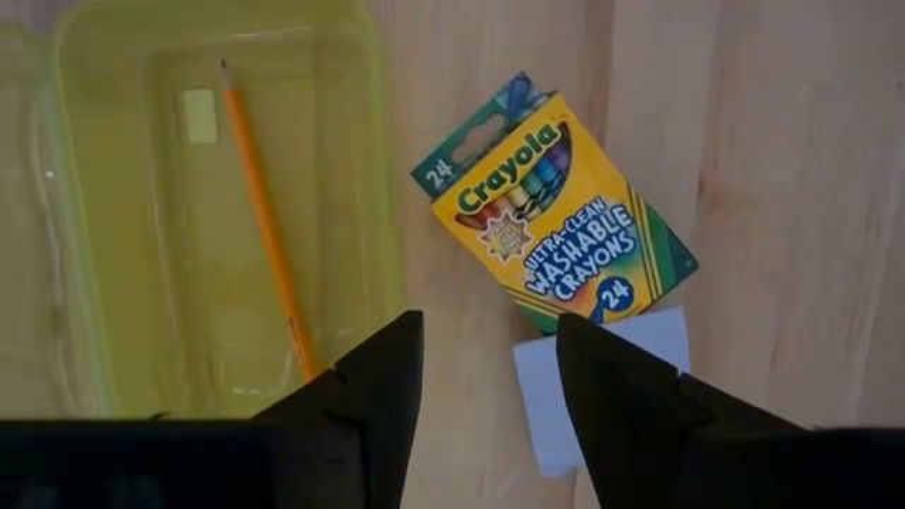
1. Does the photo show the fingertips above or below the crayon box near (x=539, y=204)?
Below
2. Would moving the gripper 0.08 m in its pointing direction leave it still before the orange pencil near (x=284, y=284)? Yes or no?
Yes
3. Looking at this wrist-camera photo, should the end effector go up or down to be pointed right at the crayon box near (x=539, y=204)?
Up
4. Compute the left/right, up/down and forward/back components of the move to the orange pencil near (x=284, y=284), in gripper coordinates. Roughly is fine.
Left: 0.10 m; down: 0.03 m; forward: 0.11 m
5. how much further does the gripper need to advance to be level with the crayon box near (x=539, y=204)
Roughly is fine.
About 0.10 m
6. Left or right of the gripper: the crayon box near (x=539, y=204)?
Right
